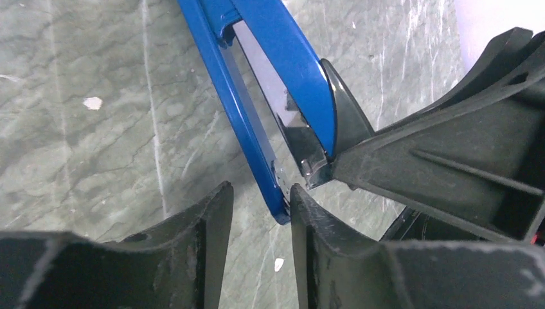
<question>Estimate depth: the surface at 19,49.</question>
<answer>The photo places the surface at 19,49 at a depth of 116 millimetres.</answer>
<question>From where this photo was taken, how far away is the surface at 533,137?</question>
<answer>Along the camera's viewing axis, the surface at 533,137 is 111 millimetres out.</answer>
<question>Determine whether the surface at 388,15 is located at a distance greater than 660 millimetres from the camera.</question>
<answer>No</answer>
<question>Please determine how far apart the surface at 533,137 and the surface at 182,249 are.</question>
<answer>The straight-line distance between the surface at 533,137 and the surface at 182,249 is 138 millimetres.</answer>
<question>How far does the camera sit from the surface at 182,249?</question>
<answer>The z-distance from the camera to the surface at 182,249 is 68 millimetres.</answer>
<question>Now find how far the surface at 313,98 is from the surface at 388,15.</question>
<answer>distance from the surface at 388,15 to the surface at 313,98 is roughly 228 millimetres</answer>
